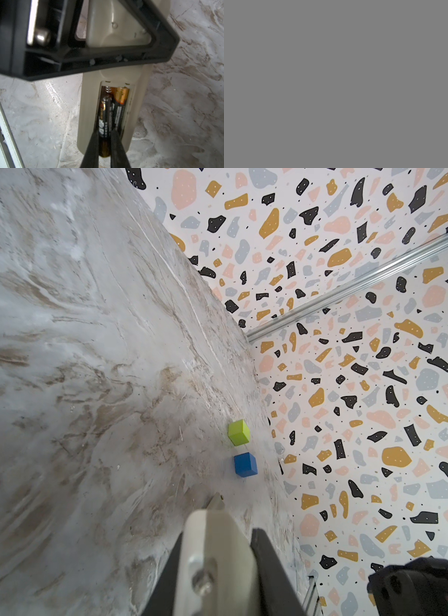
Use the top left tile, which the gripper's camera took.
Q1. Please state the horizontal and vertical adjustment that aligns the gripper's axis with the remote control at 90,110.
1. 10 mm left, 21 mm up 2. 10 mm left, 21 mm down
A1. 1.

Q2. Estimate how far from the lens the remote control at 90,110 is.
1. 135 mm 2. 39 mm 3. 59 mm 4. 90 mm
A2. 4.

